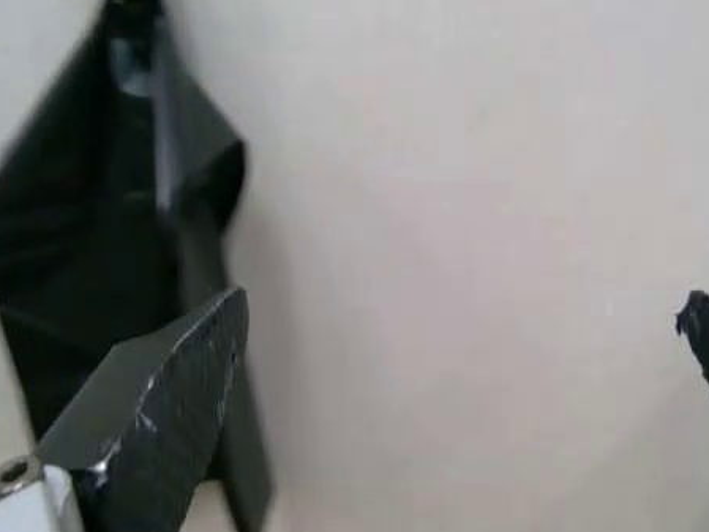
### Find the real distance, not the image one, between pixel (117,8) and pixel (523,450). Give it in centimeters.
Around 46.0 centimeters, point to point.

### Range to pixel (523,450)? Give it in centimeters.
Looks like 48.1 centimeters.

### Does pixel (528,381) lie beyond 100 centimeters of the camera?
No

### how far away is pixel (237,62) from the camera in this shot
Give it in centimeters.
Looks like 46.0 centimeters.

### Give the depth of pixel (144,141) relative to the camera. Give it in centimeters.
About 47.3 centimeters.

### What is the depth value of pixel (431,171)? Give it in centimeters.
About 44.7 centimeters.

